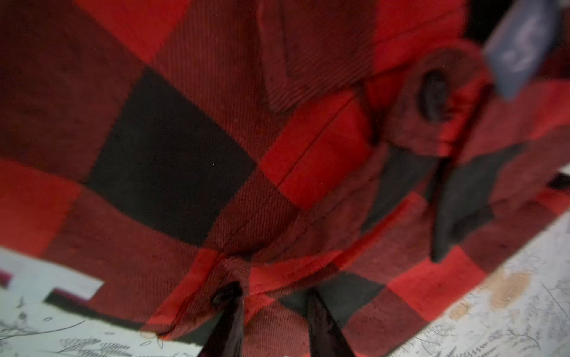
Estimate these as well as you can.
<question>Find the distance between the dark button @ <433, 96> and the camera. In mm, please.</question>
<answer>61 mm</answer>
<question>How much up-down offset separates the dark button @ <433, 96> from the TCP's approach line in the tool frame, in mm?</question>
<answer>83 mm up</answer>
<question>To get my fingers lined up with the dark button @ <433, 96>, which way and how far do I move sideways, in mm?</question>
<answer>49 mm to the right</answer>
